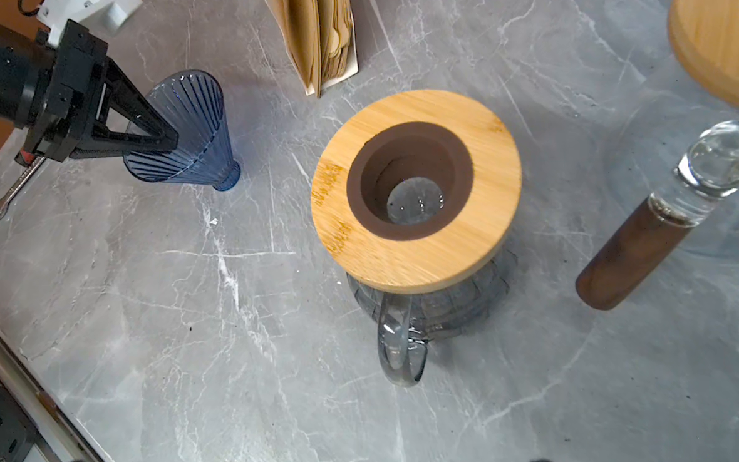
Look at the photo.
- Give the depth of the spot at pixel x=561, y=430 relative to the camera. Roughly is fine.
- 25 cm
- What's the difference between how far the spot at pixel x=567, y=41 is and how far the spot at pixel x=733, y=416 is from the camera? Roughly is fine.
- 11 cm
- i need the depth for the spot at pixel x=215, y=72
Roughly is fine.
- 44 cm
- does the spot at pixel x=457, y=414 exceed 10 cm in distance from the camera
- yes
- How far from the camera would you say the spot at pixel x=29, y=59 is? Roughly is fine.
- 25 cm
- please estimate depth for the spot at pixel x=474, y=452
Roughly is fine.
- 25 cm
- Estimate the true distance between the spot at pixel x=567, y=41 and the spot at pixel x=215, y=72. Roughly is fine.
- 33 cm
